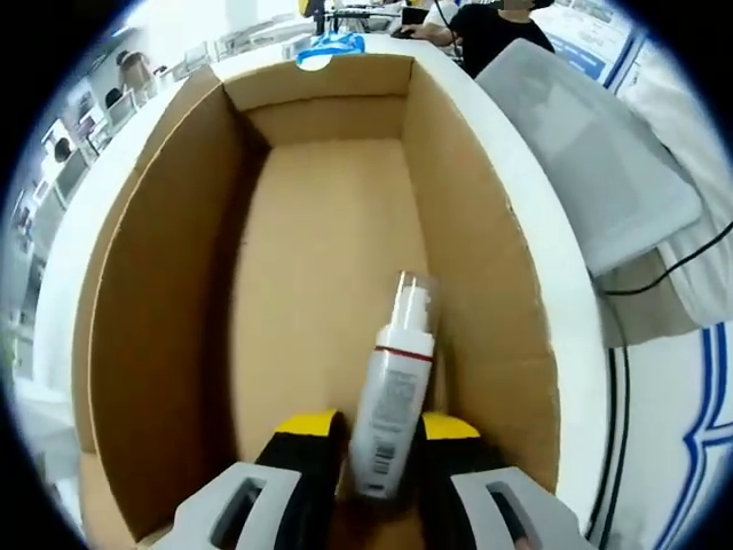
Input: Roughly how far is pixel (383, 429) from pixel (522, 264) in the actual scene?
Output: 3.1 inches
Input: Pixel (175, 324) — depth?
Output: 3.7 inches
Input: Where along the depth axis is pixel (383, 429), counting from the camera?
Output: 3.4 inches
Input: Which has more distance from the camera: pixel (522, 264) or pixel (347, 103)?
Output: pixel (347, 103)
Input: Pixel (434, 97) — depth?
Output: 4.0 inches
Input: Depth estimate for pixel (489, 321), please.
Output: 3.3 inches
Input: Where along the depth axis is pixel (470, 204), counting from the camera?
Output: 3.6 inches
